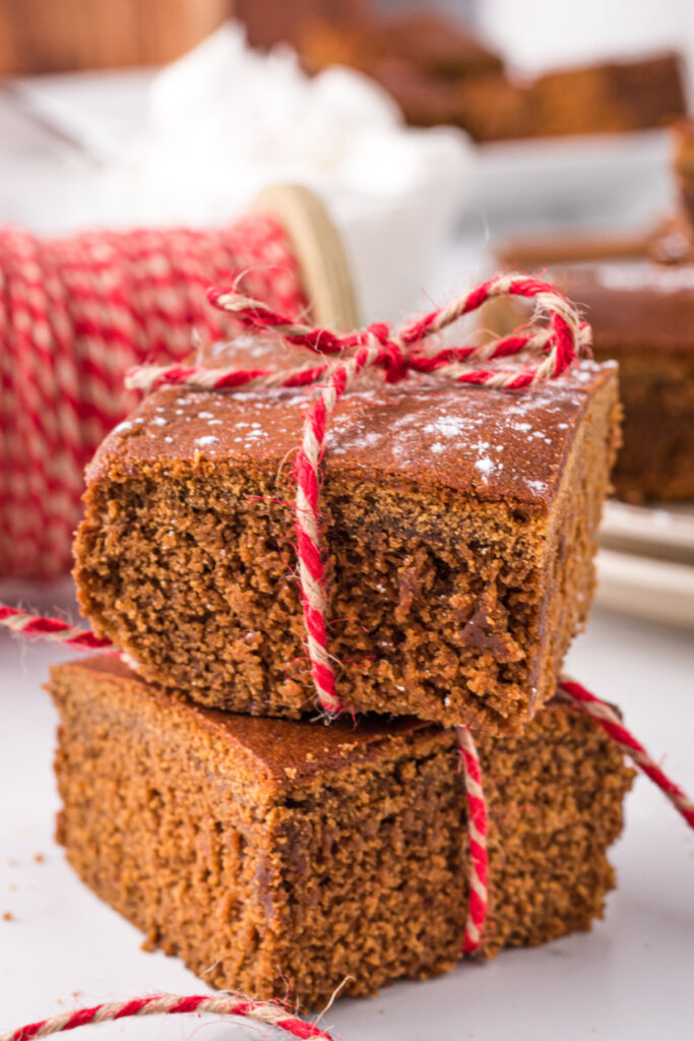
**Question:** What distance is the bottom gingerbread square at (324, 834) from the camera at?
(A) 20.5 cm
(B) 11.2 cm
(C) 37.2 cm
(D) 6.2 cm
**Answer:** A

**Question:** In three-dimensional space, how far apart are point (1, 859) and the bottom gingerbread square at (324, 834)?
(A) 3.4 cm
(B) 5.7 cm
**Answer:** B

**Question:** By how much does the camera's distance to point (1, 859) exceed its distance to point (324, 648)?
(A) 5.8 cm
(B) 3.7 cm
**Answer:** B

